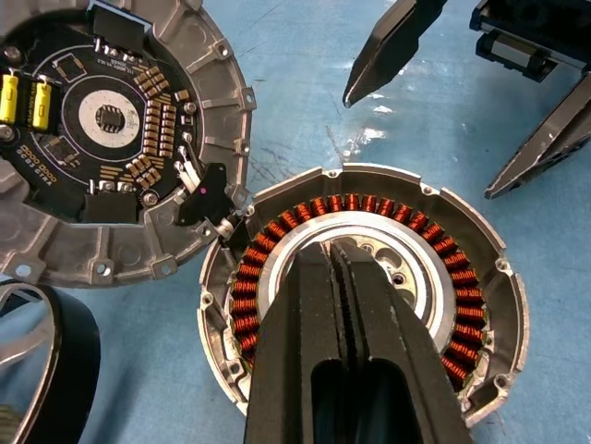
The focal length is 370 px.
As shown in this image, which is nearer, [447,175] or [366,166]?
[366,166]

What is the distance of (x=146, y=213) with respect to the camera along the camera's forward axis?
0.106 meters

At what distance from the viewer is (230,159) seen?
0.124m

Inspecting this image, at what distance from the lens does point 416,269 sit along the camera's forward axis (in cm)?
11.2

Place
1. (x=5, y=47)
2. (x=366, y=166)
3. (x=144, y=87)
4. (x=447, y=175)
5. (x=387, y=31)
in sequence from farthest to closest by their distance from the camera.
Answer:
(x=447, y=175) > (x=387, y=31) > (x=366, y=166) > (x=144, y=87) > (x=5, y=47)

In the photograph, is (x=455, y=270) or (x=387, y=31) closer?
(x=455, y=270)

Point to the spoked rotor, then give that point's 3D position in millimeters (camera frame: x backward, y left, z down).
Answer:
[56,356], at (-97, 64, 35)

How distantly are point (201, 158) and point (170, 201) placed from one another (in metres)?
0.017

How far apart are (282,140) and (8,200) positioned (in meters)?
0.136

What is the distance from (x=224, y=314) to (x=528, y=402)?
0.103m

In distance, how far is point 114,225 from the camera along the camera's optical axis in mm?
103

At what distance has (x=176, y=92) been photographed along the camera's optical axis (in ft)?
0.373

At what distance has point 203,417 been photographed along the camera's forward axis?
0.121 metres

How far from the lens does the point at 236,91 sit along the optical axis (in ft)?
0.402

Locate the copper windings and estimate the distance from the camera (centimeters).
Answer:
[246,304], 11.4 centimeters

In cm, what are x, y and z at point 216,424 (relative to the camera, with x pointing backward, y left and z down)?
(-11.9, 2.6, 6.5)

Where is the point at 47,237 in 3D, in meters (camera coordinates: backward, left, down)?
(-0.089, 0.061, 0.003)

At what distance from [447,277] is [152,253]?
8.9cm

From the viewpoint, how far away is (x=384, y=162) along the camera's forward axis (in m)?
0.186
